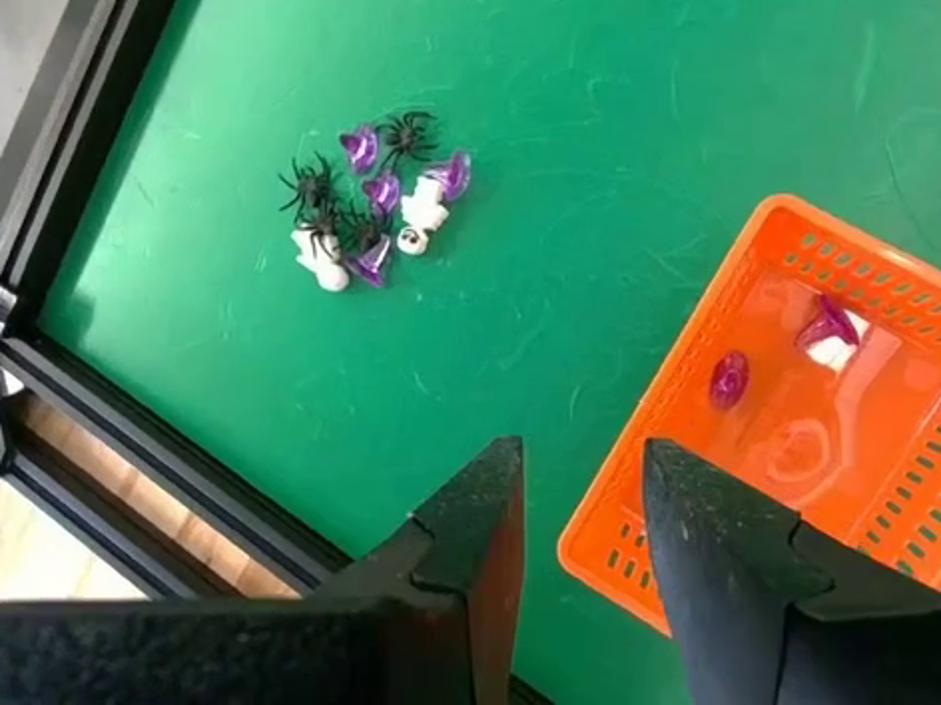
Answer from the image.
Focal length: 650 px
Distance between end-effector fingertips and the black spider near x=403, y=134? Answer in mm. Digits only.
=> 240
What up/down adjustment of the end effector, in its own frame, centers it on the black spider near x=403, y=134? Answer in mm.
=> 48 up
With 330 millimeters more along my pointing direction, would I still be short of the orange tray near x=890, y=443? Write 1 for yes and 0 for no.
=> 0
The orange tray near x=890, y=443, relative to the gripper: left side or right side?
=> right
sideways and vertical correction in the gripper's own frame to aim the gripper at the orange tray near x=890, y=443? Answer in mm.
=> 136 right, then 67 down
